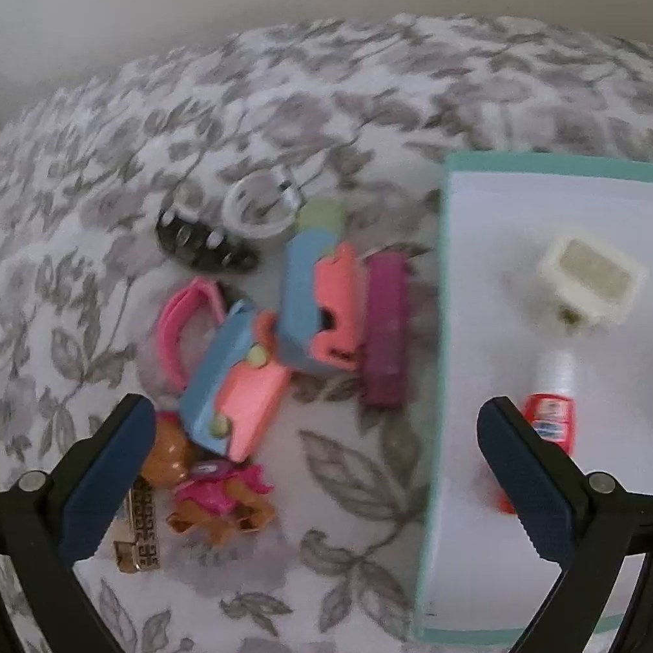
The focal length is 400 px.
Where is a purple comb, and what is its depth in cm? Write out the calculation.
Position in the image: (383, 373)
Edge pixels: (364, 328), (408, 329)
Apparent span = sqrt((408 - 364)^2 + (329 - 328)^2) = 44 px
Physical span: about 2.1 cm
Depth = focal length * physical span / apparent span = 400 * 2.1 / 44 = 19.1 cm
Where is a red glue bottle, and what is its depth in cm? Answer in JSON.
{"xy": [548, 408], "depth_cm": 13.4}
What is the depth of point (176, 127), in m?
0.340
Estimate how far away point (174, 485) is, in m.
0.159
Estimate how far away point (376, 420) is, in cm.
17.4
